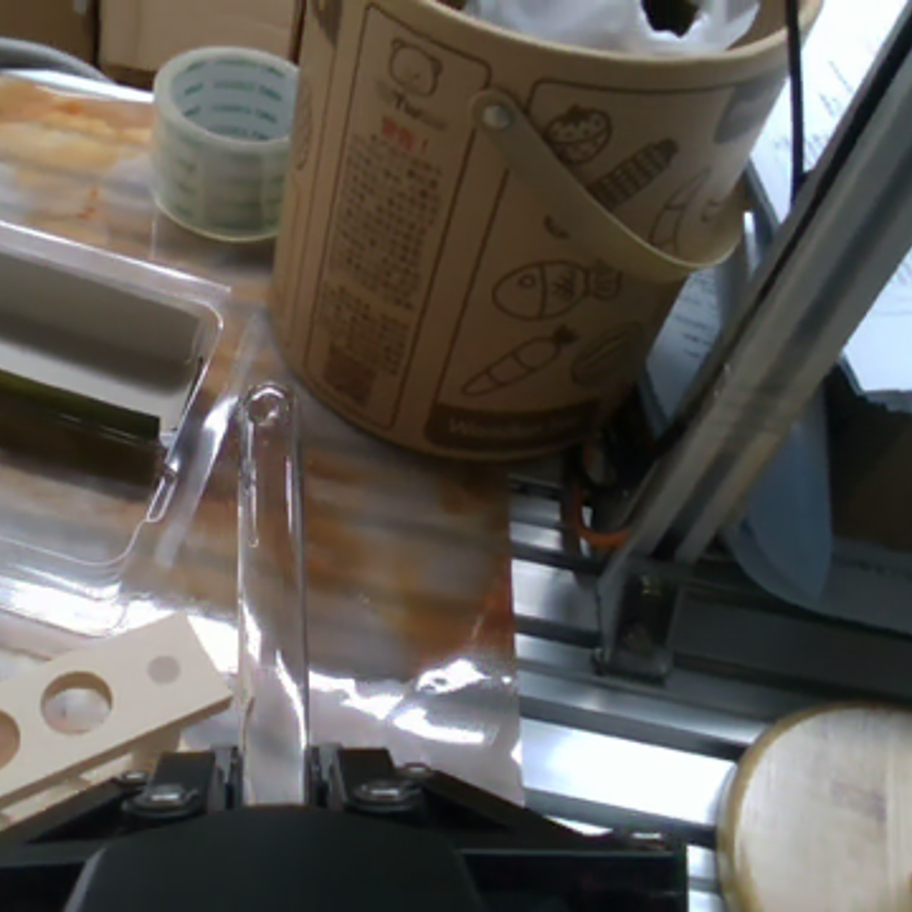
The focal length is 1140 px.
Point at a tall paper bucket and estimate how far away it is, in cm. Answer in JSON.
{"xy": [510, 193], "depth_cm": 43.1}
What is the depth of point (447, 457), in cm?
55.2
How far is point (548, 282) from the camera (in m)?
0.462
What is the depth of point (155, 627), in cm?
37.2
